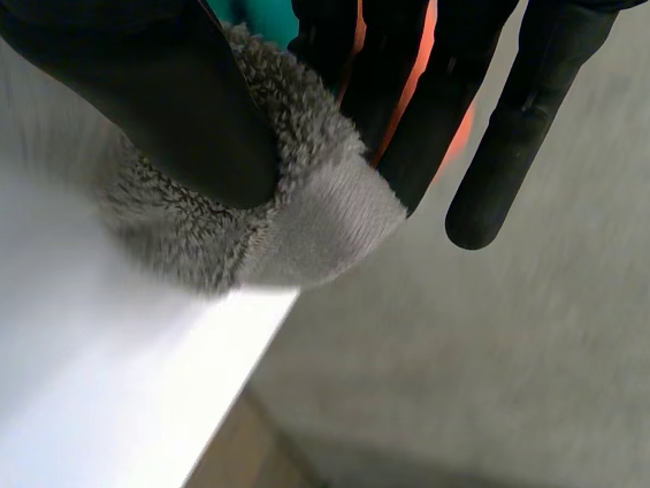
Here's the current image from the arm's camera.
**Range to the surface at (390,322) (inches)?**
38.3

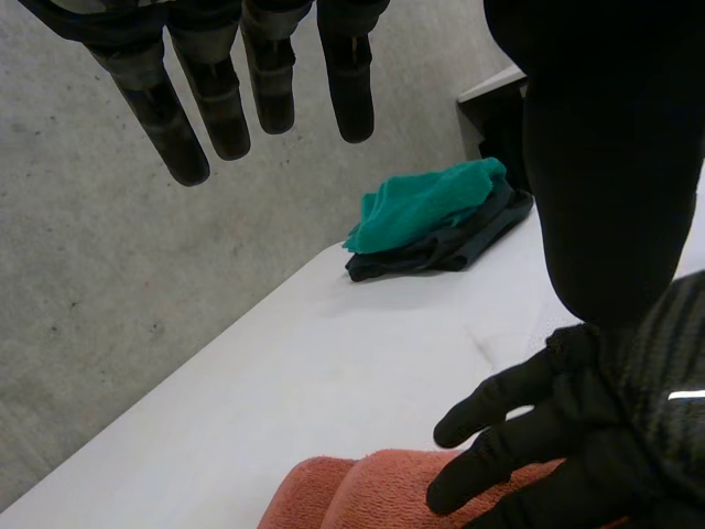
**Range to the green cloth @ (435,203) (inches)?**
21.8

